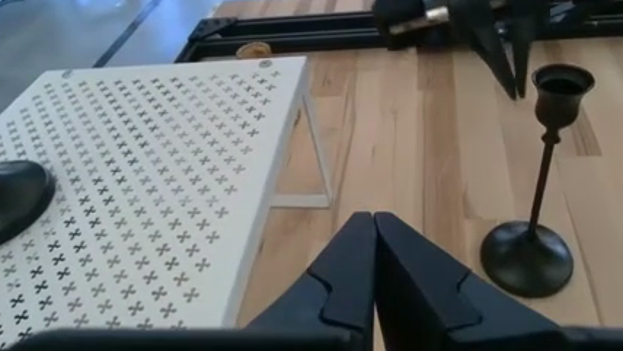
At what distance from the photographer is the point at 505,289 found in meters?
0.369

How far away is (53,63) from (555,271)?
122.17 inches

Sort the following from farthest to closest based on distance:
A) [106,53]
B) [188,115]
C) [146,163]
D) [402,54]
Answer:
[106,53] → [402,54] → [188,115] → [146,163]

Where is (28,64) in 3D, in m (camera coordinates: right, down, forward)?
(-1.708, -0.670, 2.872)

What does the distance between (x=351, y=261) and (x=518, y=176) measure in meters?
0.419

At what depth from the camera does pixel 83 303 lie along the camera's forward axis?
23.3 cm

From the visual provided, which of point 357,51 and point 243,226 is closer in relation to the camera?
point 243,226

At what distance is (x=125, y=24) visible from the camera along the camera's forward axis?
3057mm

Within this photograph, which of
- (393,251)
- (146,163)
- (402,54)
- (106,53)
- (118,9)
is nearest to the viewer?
(393,251)

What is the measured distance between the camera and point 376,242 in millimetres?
89

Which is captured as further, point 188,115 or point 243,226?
point 188,115

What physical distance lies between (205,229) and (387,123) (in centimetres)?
33.5

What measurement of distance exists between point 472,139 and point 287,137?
0.267 m

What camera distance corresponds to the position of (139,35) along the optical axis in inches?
113.94

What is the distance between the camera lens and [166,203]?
0.893 feet

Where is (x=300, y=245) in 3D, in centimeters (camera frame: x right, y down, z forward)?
(-1.0, 6.4, 44.0)

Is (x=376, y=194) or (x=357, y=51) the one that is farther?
(x=357, y=51)

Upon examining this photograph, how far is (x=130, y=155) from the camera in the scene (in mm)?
310

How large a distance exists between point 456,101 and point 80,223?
424mm

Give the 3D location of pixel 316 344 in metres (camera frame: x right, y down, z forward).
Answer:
(0.000, 0.012, 0.035)

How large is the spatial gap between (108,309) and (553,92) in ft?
0.885

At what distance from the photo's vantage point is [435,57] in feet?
2.035

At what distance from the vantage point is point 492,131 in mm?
500
